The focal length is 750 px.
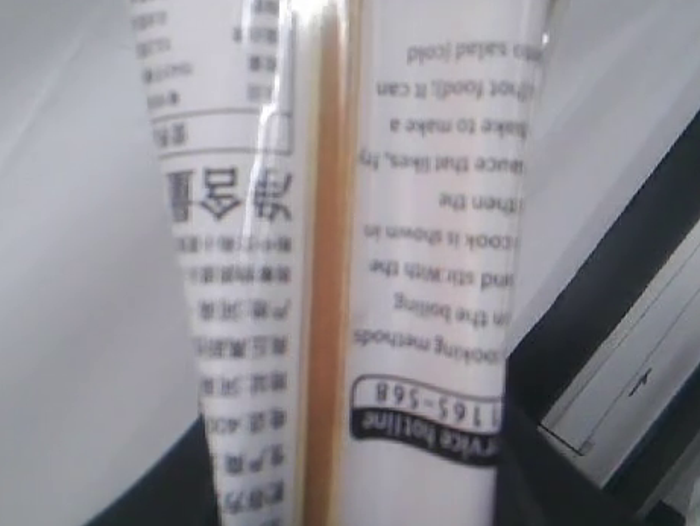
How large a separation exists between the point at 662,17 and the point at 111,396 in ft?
1.947

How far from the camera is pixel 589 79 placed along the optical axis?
67.7 centimetres

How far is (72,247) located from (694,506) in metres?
1.990

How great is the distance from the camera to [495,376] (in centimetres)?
7.7

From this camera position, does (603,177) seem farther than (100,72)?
Yes

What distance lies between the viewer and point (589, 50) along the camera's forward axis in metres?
0.651

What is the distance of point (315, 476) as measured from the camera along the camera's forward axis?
0.280 ft

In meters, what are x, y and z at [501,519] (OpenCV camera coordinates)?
(0.016, 0.026, 0.078)

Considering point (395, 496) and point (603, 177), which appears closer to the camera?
point (395, 496)

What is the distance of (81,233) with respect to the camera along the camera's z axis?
1.286 ft

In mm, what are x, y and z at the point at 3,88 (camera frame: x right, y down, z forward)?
(-155, -78, 335)

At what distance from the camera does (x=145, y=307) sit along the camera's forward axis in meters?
0.453

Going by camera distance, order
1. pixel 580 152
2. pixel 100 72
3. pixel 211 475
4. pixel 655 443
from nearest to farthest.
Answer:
pixel 211 475, pixel 100 72, pixel 580 152, pixel 655 443

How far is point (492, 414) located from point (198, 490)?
0.031 meters

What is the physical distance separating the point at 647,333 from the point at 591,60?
1.881 metres

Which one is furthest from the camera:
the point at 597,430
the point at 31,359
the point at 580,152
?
the point at 597,430

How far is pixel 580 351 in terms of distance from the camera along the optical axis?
7.224ft

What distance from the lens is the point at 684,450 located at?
3513mm

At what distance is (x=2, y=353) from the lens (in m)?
0.400

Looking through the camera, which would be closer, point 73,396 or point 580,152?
point 73,396

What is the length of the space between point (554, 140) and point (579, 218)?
0.158 m

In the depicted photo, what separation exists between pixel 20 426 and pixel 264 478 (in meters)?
0.406

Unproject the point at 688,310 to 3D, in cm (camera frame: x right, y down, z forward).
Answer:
(113.6, 15.9, 253.4)
